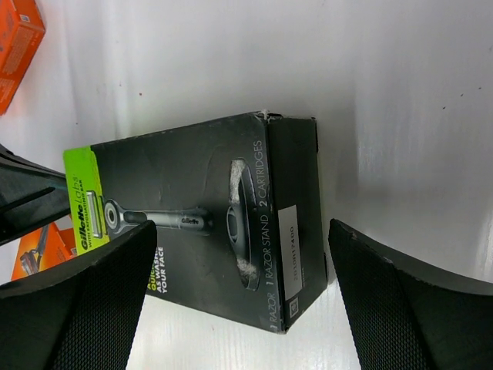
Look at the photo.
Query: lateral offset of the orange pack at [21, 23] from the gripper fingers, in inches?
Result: left: 8.9 inches
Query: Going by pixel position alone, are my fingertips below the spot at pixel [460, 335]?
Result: no
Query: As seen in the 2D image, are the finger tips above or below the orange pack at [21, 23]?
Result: below
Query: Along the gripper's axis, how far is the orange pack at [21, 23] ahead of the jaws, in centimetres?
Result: 24.5 centimetres
